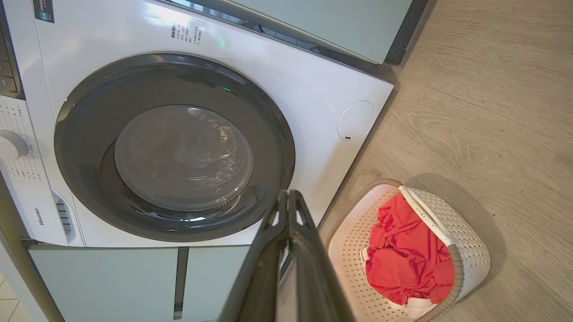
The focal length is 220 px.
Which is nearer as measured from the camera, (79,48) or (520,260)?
(520,260)

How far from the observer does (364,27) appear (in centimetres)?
47.6

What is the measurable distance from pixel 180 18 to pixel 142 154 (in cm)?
29.8

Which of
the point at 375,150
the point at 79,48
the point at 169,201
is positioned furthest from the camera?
the point at 375,150

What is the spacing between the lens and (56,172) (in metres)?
0.449

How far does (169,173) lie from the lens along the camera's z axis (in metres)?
0.546

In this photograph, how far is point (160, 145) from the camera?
0.497m

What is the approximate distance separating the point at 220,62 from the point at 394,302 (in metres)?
0.597

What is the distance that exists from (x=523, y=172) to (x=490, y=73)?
0.628 feet

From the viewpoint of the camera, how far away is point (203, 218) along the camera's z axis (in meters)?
0.612

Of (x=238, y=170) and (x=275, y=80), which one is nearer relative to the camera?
(x=275, y=80)

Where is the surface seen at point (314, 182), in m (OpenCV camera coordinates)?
(0.090, 0.068, 0.664)

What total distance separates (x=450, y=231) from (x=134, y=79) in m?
0.565

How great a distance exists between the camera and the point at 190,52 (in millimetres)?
402

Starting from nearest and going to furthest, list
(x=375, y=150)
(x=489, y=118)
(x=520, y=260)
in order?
(x=520, y=260), (x=489, y=118), (x=375, y=150)

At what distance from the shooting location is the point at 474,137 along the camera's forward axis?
410 millimetres

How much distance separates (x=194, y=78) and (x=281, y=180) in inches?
12.23

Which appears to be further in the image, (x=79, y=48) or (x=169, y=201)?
(x=169, y=201)

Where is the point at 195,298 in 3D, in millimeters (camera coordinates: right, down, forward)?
(-347, 543, 852)

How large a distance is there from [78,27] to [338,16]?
467 mm

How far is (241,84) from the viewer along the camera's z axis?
41.5 cm

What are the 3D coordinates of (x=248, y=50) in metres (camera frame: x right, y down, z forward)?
(-0.069, -0.212, 0.428)

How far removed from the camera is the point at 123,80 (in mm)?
373
